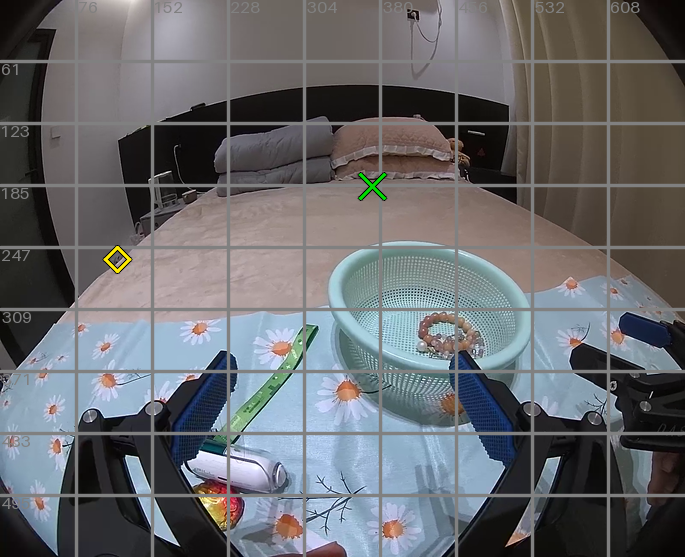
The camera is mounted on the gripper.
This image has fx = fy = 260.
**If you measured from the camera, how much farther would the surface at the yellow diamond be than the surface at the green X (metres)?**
I'd say 0.362 metres.

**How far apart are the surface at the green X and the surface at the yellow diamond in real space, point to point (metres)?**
Somewhere around 1.889 metres.

